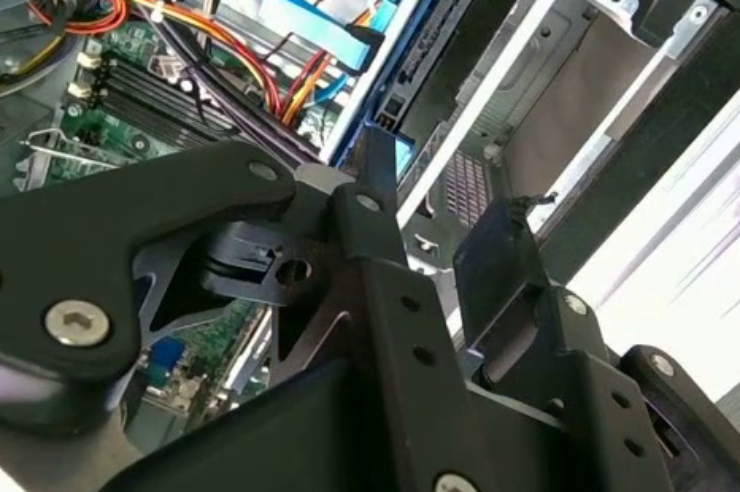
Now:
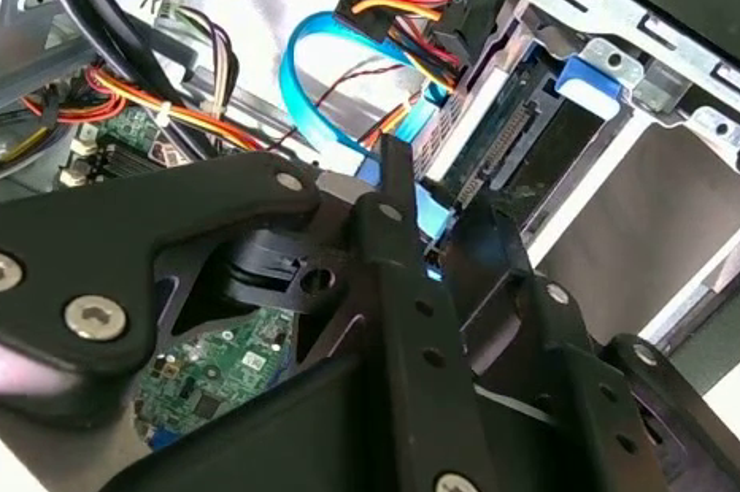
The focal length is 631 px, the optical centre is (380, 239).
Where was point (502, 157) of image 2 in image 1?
[437, 28]
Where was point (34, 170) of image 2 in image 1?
[45, 86]
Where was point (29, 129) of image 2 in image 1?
[40, 45]
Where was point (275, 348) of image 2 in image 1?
hidden
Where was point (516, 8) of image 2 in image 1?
out of view
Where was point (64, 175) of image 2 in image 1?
[72, 87]
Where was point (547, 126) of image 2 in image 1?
out of view
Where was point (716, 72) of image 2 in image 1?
out of view
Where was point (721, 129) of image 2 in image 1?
out of view
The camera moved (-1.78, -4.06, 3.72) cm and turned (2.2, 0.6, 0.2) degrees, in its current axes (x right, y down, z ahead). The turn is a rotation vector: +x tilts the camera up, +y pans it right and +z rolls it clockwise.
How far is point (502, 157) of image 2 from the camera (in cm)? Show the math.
Same point in image 1: (437, 28)
Lens distortion: small
Corrected for the turn = (437, 28) rotated by (-2.2, -0.6, -0.2) degrees = (429, 55)
Shift in y = 55 − 157 = -102 px
Pixels from centre = 55 − 239 = -184 px
Depth = (focal length × move down − pixels from centre × move ahead) / shift = (631 × (-4.06) − (-184) × 3.72) / (-102) = (-2561.86 − (-684.48)) / (-102) = -1877.38 / (-102) = 18.4 cm
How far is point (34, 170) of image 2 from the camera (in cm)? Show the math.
Same point in image 1: (45, 86)
Lens distortion: small
Corrected for the turn = (45, 86) rotated by (-2.2, -0.6, -0.2) degrees = (39, 112)
Shift in y = 112 − 170 = -58 px
Pixels from centre = 112 − 239 = -127 px
Depth = (focal length × move down − pixels from centre × move ahead) / shift = (631 × (-4.06) − (-127) × 3.72) / (-58) = (-2561.86 − (-472.44)) / (-58) = -2089.42 / (-58) = 36.0 cm
